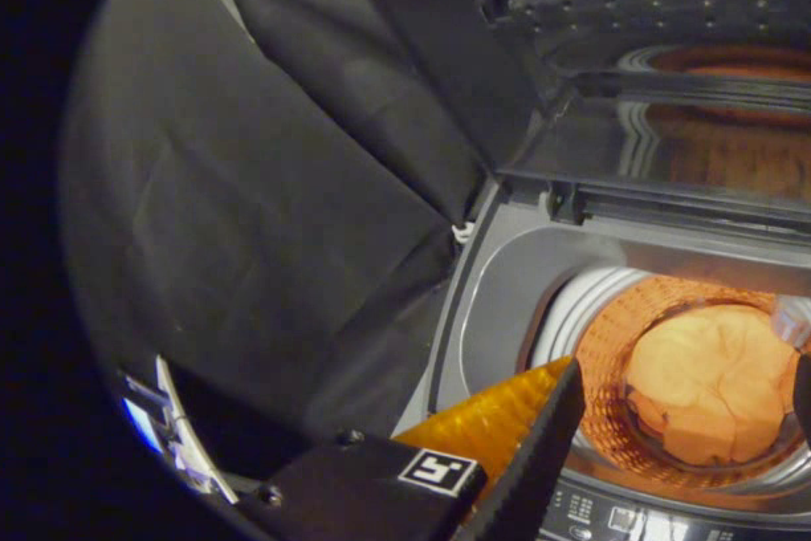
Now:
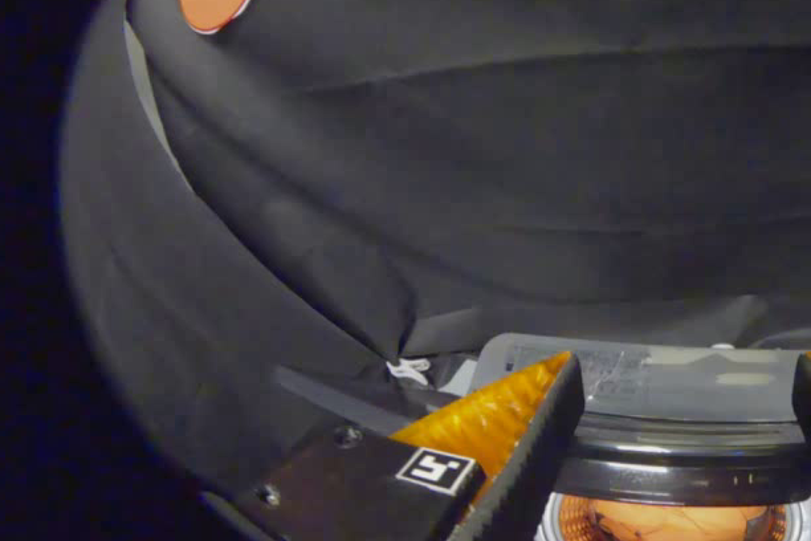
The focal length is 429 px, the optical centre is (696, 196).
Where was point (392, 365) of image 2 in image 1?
[457, 229]
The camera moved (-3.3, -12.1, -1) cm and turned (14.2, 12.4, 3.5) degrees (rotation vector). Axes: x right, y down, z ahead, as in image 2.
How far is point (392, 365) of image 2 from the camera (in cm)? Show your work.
Same point in image 1: (457, 229)
Lens distortion: too large to triangulate
Depth by eye ≈ 81.9 cm
